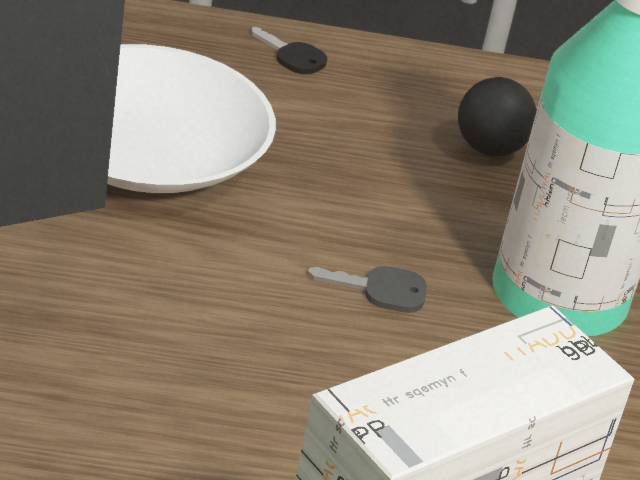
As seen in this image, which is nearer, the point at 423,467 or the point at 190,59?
the point at 423,467

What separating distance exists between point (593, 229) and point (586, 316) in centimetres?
4.9

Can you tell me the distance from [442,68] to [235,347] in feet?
0.885

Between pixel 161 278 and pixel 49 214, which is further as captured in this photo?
pixel 161 278

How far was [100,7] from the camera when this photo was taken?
0.592m

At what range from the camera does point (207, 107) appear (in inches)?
34.42

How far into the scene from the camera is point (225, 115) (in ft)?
2.850

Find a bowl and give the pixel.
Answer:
[183, 121]

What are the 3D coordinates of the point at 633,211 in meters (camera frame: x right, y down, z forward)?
(0.133, -0.012, 0.748)

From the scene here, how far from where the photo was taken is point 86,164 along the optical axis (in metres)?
0.631

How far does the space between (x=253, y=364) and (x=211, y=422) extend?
41 millimetres

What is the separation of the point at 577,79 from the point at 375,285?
135 mm

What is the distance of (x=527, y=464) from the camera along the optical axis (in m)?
0.500

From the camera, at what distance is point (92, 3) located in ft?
1.935

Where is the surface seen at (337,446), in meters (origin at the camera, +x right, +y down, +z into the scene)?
(0.005, 0.056, 0.478)

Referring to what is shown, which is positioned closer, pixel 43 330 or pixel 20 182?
pixel 20 182

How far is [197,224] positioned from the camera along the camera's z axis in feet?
2.661

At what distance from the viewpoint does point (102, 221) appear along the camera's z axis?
2.632ft
